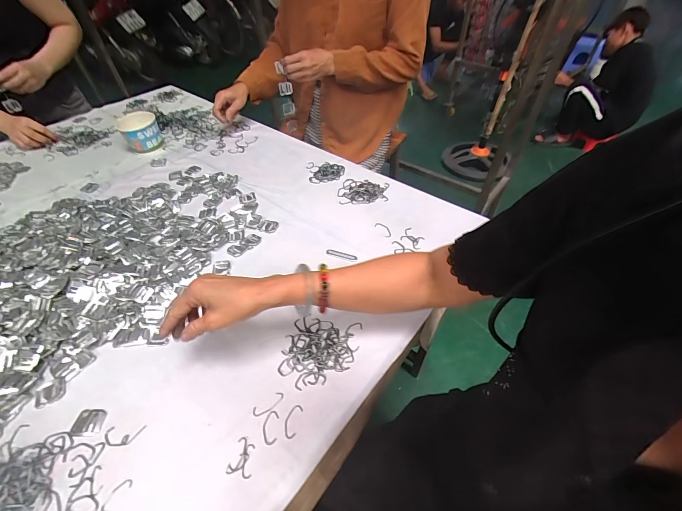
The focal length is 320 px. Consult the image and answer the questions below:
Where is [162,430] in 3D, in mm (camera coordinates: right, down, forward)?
(-219, 215, 388)

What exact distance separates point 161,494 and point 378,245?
0.455 m

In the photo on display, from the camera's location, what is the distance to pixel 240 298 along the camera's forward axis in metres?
0.347

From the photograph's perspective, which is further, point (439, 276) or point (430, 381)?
point (430, 381)

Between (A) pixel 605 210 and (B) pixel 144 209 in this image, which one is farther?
(B) pixel 144 209

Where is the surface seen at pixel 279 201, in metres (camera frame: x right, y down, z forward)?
(-0.133, -0.116, 0.679)

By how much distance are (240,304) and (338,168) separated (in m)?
0.498

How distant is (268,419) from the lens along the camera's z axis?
1.284 ft

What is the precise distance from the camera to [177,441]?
378mm

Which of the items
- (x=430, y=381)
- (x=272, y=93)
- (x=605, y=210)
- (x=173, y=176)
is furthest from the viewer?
(x=430, y=381)

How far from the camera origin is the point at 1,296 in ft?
1.586

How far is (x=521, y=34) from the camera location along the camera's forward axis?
1.683 meters

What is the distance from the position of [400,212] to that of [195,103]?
0.806 metres

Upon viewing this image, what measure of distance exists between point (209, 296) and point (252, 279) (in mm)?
51

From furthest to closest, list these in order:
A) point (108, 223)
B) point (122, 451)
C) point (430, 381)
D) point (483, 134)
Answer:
point (483, 134)
point (430, 381)
point (108, 223)
point (122, 451)

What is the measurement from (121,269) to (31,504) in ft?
1.042

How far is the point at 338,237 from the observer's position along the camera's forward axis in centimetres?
59.8

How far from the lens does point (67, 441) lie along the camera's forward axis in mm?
382

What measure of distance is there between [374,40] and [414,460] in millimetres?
972

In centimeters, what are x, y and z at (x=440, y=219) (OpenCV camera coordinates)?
(19.6, -7.1, 61.7)

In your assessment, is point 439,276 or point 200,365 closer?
point 439,276

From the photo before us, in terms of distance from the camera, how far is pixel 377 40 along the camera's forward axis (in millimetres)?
868

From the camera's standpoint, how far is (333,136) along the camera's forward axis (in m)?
0.944
